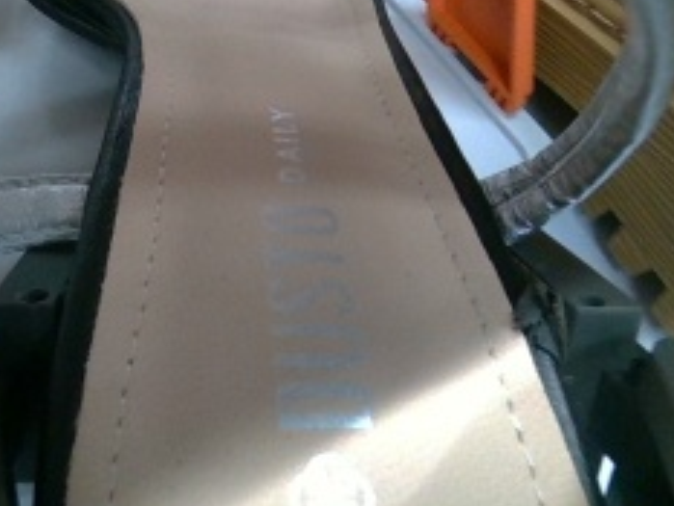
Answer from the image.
How far back from the lens is the sandal at (284, 310)?
a. 0.043 meters
b. 0.074 meters
c. 0.025 meters
b
What is the distance between the camera and point (157, 88)?
a. 0.257 meters
b. 0.158 meters
c. 0.060 meters
d. 0.097 meters
d
point (128, 209) further from lens than point (658, 250)
a. Yes
b. No
b
Please tell me the depth of point (548, 62) as seen from the camera.
a. 0.168 meters
b. 0.117 meters
a
How far back from the lens is point (666, 487)?
a. 0.012 meters
b. 0.038 meters
c. 0.067 meters
d. 0.022 meters
c
how far away is point (666, 250) from the camera in this shot
a. 0.495 meters
b. 0.153 meters
c. 0.891 meters
d. 0.275 meters
b
Depth to point (441, 163), please.
a. 0.151 meters
b. 0.095 meters
b
